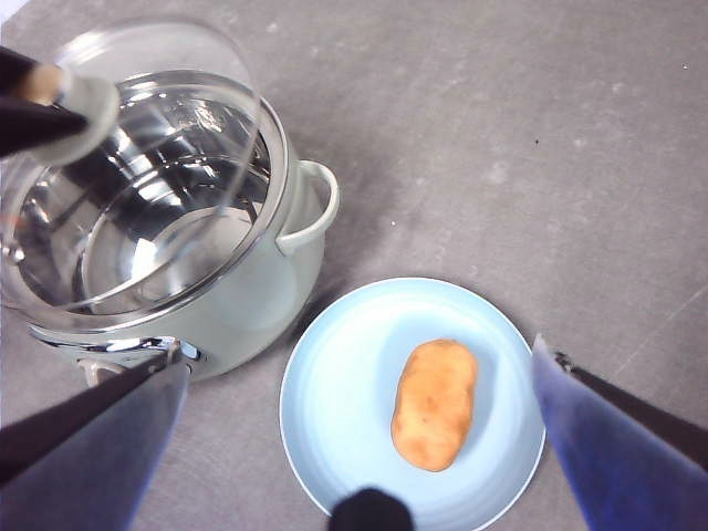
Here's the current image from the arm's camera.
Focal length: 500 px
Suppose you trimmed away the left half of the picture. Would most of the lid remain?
No
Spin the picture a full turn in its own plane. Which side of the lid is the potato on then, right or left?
Right
